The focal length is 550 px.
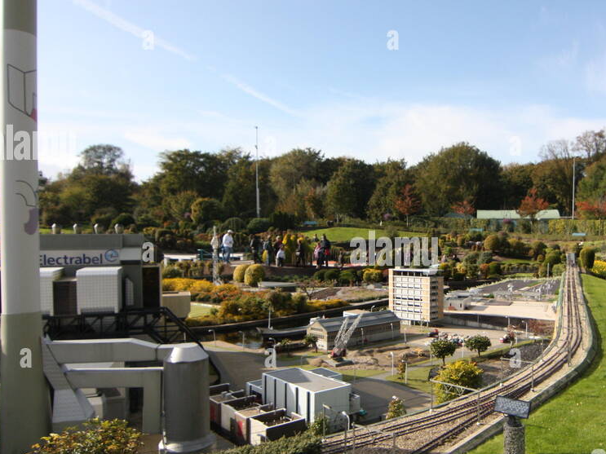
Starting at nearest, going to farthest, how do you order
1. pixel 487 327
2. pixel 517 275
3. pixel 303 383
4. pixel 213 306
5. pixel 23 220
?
pixel 23 220, pixel 303 383, pixel 487 327, pixel 213 306, pixel 517 275

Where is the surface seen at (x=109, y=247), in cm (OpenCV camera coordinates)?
(-628, 77, 1956)

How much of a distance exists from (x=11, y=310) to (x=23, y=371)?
1.23 m

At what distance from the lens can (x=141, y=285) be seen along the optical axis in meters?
19.4

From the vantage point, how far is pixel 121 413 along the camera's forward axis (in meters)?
15.7

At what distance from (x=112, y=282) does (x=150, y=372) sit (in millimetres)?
5145

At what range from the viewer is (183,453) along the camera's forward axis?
11.8 m

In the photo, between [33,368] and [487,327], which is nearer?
[33,368]

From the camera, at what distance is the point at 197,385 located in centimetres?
1209

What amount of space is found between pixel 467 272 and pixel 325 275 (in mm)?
12058

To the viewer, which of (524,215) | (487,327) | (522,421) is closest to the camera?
(522,421)

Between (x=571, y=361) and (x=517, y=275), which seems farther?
(x=517, y=275)

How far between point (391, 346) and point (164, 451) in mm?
14793

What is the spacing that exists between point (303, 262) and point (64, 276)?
3327 centimetres

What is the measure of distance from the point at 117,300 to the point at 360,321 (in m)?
11.5

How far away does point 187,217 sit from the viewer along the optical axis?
8109 centimetres

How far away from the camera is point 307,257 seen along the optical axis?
51.0 metres

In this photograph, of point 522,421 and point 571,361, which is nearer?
point 522,421

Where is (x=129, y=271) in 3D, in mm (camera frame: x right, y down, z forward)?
(-5635, 1564, 19324)

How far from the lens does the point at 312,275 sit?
4714cm

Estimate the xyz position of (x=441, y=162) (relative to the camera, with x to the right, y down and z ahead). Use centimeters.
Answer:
(2027, -939, 7924)

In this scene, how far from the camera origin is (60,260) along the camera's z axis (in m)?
19.1

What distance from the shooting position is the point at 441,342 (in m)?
20.5
